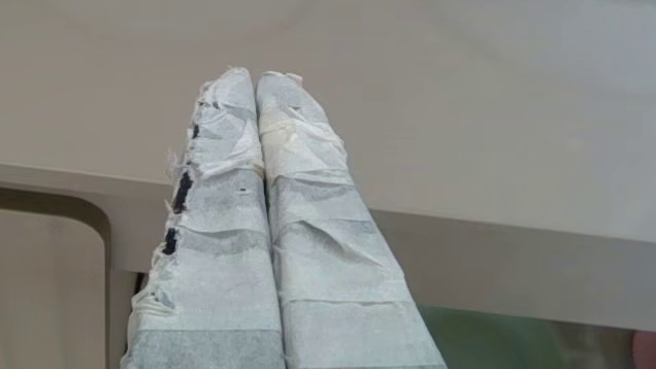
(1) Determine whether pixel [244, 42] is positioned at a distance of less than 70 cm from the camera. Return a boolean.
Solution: true
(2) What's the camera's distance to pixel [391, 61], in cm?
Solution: 43.3 cm
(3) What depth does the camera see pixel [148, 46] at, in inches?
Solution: 15.3 in
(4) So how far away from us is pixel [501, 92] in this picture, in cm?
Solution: 43.6 cm
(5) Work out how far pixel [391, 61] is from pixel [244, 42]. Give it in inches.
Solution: 3.7 in
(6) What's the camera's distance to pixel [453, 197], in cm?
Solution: 36.0 cm
